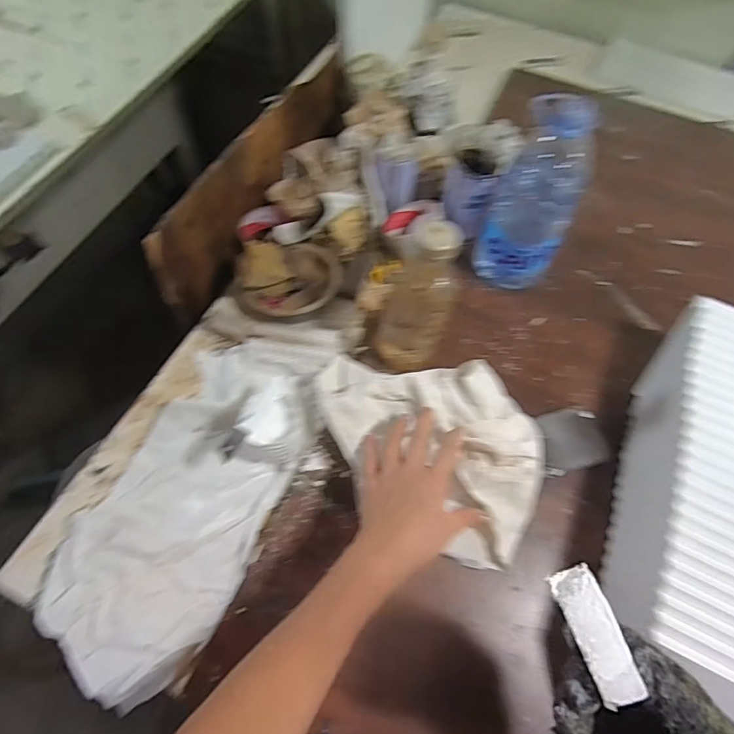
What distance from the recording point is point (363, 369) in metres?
0.58

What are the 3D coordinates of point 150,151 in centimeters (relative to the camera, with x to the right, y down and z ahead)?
(-82.2, -81.7, 169.7)

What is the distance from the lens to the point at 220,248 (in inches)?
26.78

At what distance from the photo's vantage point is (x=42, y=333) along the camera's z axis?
64.53 inches

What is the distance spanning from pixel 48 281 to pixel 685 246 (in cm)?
185.0

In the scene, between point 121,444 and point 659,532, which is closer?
point 659,532

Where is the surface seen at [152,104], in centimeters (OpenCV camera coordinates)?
(-74.3, -90.6, 154.9)

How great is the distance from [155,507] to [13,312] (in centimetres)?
139.1

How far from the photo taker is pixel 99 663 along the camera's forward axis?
1.465ft

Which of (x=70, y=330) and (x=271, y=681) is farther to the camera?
(x=70, y=330)

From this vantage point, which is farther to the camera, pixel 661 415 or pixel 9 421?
pixel 9 421

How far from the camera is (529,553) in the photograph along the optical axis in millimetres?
489

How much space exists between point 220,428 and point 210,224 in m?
0.29

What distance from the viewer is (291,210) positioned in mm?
706

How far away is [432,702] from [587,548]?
230 mm

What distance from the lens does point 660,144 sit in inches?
31.58

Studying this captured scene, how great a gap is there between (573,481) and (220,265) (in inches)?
22.88

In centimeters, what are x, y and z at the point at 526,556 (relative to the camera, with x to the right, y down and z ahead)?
(17.4, 20.6, 48.8)

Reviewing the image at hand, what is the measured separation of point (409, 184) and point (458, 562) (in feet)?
1.74

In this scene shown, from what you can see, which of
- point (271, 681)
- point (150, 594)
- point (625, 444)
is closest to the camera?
point (271, 681)

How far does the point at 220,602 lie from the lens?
0.48 m

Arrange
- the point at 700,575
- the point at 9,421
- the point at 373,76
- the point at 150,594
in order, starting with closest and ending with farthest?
the point at 700,575, the point at 150,594, the point at 373,76, the point at 9,421

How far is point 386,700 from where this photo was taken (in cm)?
43.4
